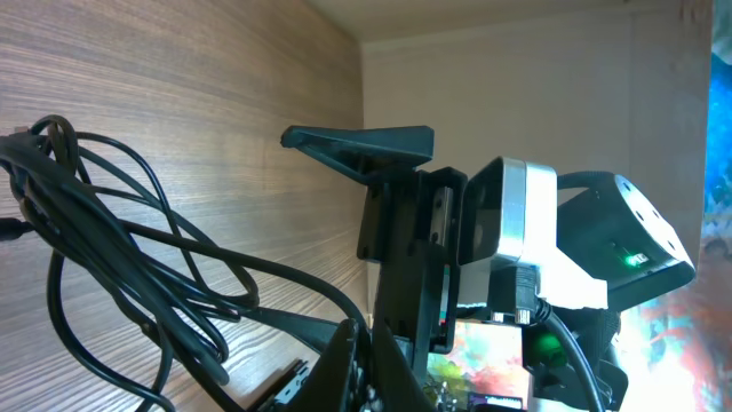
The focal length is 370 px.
Next: the surface at (607, 163) or the surface at (379, 63), which is closer to the camera? the surface at (607, 163)
How much is the distance from the surface at (251, 185) to the surface at (309, 295) (inches)? 11.8 inches
Which is the far one, the surface at (309, 295) or the surface at (154, 346)? the surface at (309, 295)
Distance between the surface at (305, 325) and the surface at (607, 163) please
Give it in inches. 35.8 inches
Along the optical axis, what's the offset from the surface at (305, 325) to the surface at (251, 185) (inches)? 17.4 inches
Camera distance of the surface at (665, 314) (inches)? 78.8 inches
